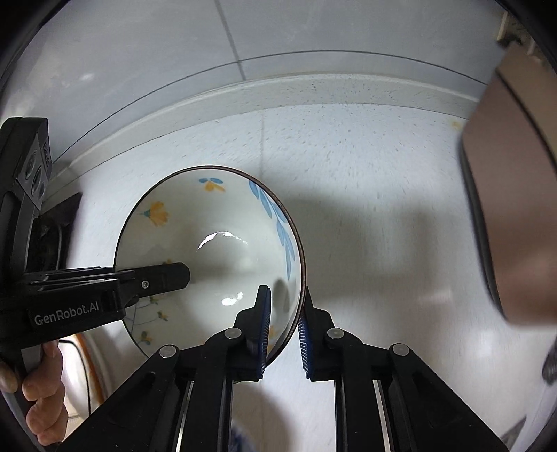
Estimate depth: point (161, 373). Answer: About 5.4 centimeters
which one is more distant point (337, 139) or point (382, 301) Answer: Point (337, 139)
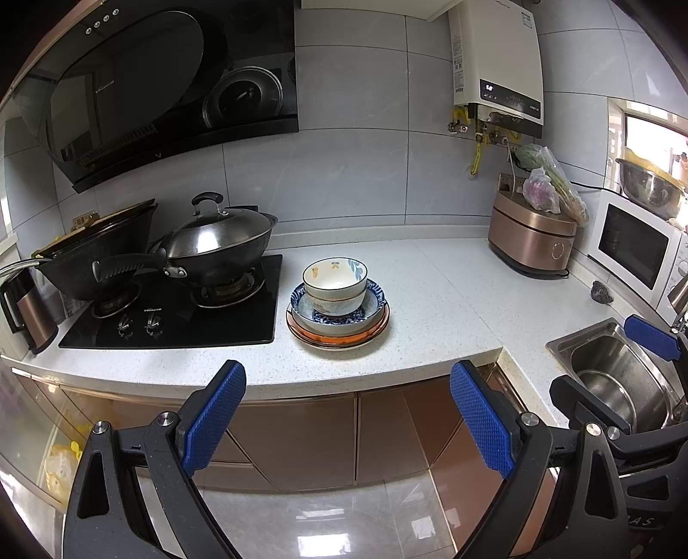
Estimate depth: point (188, 317). Answer: About 57.3 centimeters
which one is more distant point (327, 473) or point (136, 296) Answer: Point (327, 473)
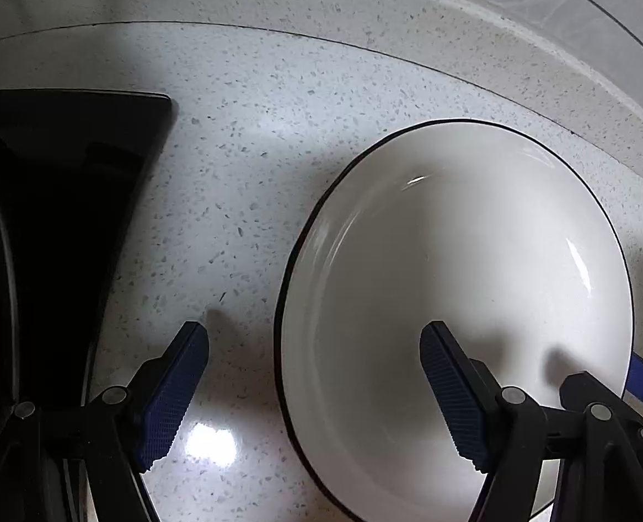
Estimate depth: point (54, 63). Answer: About 12.0 centimeters
which one is more distant point (592, 152) or point (520, 413) Answer: Point (592, 152)
